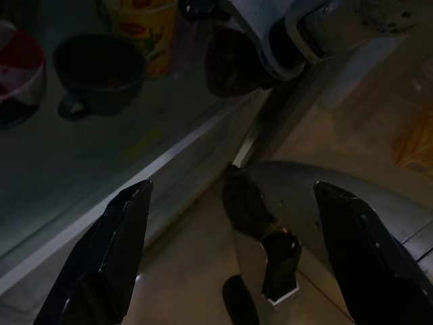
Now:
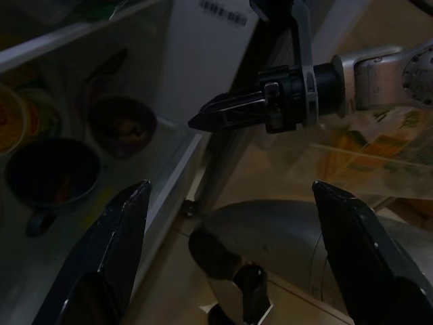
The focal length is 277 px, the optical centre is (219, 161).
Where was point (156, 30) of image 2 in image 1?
out of view
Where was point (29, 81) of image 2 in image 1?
out of view
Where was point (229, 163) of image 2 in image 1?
[286, 124]
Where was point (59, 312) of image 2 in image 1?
on the gripper
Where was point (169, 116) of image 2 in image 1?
hidden
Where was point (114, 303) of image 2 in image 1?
on the gripper
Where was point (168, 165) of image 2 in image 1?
[221, 105]
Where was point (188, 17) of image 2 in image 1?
out of view
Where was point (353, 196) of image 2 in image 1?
on the gripper
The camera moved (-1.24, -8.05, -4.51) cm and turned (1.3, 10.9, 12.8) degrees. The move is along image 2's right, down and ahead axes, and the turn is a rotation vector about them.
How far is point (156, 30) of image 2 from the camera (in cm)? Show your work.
Match in image 1: out of view, so can't triangulate
Depth by eye ≈ 43.2 cm
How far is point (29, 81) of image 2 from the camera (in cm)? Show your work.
Match in image 1: out of view, so can't triangulate
Depth by eye ≈ 39.2 cm
